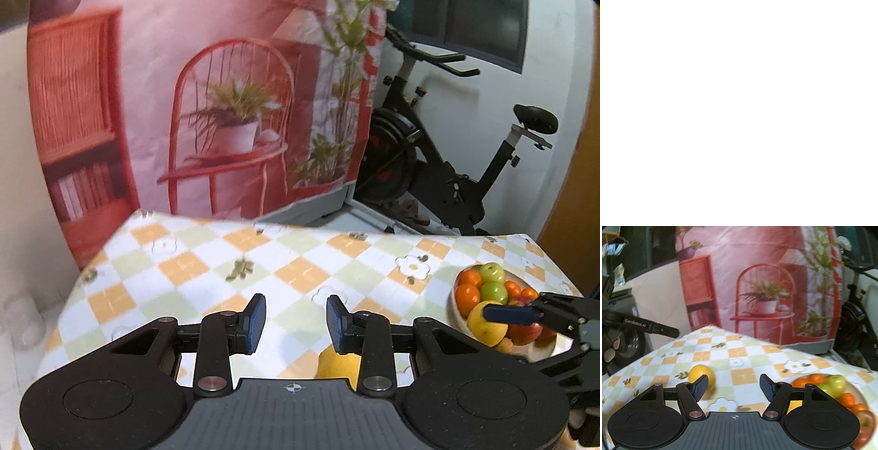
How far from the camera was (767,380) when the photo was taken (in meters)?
0.11

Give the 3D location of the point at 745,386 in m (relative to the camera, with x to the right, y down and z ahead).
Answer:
(0.025, 0.086, 0.268)

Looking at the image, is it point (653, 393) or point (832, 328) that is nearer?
point (653, 393)

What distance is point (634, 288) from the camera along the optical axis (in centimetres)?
90.9

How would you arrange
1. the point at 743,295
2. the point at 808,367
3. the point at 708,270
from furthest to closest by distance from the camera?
the point at 743,295 > the point at 708,270 > the point at 808,367

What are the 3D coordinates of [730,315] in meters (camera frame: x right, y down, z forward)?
(-0.023, -0.203, 0.829)

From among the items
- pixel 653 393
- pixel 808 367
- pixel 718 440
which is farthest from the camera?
pixel 808 367

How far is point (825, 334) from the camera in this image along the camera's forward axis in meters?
0.92

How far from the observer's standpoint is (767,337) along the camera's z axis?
91.9cm

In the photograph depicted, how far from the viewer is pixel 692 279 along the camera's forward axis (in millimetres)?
696

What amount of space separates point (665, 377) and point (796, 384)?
32.0 cm

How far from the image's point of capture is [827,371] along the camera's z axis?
0.26m

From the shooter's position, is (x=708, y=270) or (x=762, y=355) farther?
(x=708, y=270)

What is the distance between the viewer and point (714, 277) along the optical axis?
0.70m

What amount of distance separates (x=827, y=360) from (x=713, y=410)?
0.33 metres

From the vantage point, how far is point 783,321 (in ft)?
2.84

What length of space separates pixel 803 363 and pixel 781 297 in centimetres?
61.8

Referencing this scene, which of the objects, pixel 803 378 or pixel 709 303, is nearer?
pixel 803 378

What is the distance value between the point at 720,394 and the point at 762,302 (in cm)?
70.1

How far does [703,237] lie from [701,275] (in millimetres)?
262

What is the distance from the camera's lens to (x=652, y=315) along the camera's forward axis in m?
1.07

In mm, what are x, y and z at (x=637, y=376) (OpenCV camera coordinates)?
(-304, 95, 316)

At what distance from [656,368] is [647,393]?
1.115 ft
